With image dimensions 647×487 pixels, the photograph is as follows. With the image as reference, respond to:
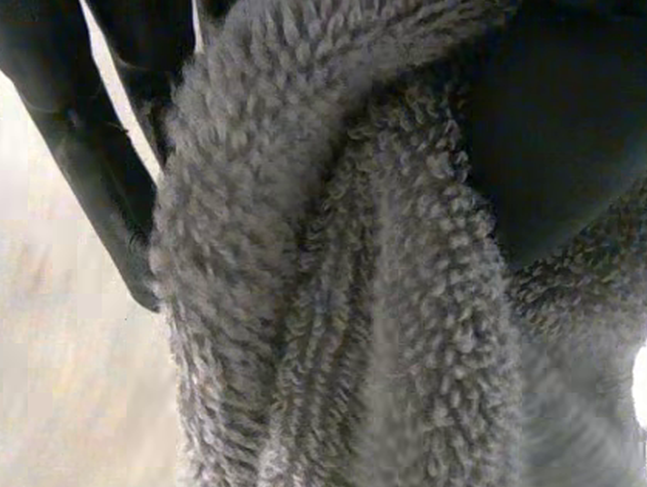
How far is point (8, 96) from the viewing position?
564mm

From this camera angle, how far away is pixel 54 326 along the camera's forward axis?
540 millimetres

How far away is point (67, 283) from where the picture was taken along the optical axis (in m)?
0.548

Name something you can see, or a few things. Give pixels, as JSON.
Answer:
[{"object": "grey terry towel", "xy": [355, 385]}]

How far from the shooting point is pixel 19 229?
1.797ft

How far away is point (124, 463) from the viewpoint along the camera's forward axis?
1.745 feet

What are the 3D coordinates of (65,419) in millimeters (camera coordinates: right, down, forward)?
(-230, 157, 528)

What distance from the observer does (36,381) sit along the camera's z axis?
1.734ft

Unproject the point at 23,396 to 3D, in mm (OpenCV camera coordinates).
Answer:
(-265, 135, 524)

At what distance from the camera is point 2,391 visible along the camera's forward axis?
20.52 inches

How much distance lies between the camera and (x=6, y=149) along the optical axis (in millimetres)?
557

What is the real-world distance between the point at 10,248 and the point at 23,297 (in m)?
0.046

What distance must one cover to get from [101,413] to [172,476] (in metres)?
0.087
